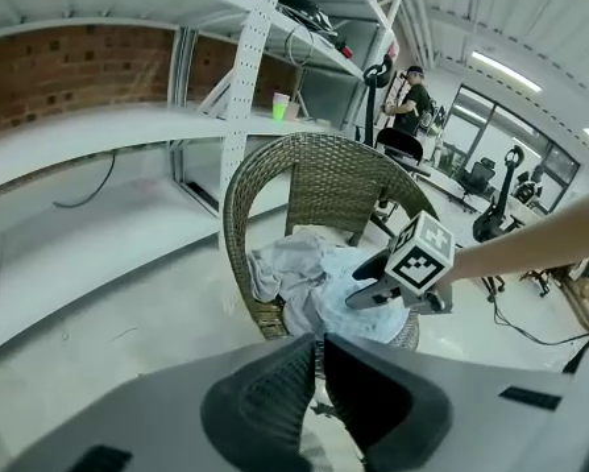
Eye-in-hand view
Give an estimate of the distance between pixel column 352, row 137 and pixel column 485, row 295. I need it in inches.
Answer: 69 in
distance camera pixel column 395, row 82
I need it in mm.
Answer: 2672 mm
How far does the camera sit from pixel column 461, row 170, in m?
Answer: 3.38 m
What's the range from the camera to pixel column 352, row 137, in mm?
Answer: 1422 mm
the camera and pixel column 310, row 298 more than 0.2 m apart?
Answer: yes
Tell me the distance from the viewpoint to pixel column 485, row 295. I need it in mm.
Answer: 1221 mm
